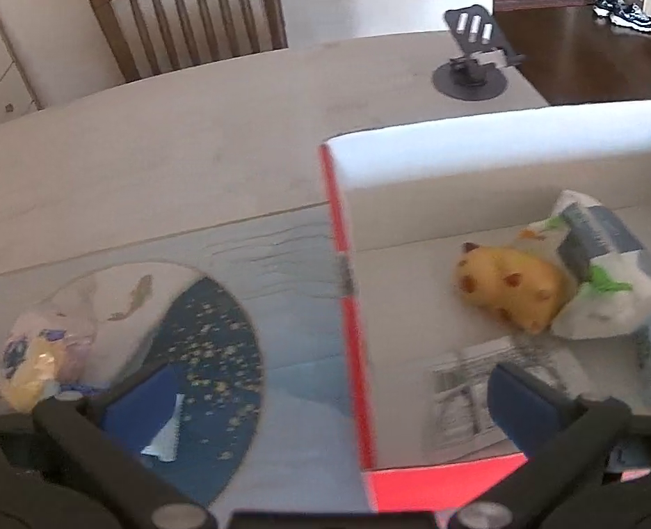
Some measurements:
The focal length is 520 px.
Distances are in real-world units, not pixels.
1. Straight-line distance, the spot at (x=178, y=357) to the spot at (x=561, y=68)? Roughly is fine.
approximately 199 cm
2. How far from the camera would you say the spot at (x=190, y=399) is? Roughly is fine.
approximately 34 cm
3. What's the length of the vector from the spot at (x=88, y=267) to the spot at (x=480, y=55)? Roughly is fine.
approximately 43 cm
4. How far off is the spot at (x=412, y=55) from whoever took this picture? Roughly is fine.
approximately 58 cm
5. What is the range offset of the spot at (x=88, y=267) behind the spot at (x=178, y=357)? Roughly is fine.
approximately 7 cm
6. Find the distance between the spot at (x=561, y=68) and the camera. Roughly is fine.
approximately 182 cm
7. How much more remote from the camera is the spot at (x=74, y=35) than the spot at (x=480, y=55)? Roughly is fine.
approximately 67 cm
